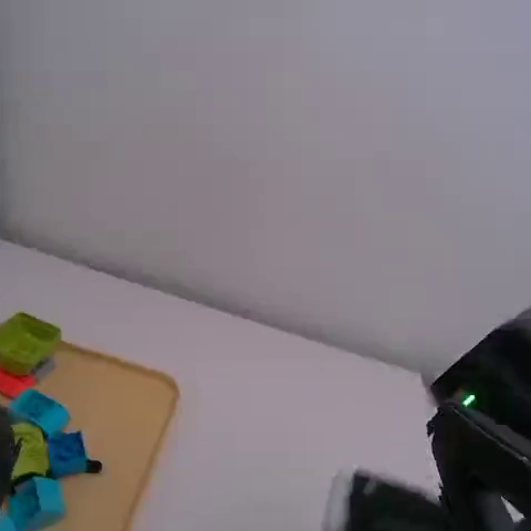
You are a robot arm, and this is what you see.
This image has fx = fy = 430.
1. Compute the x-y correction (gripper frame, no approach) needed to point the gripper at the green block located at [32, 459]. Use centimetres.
17.8 cm left, 26.2 cm down
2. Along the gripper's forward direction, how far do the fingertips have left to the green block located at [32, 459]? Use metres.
0.210 m
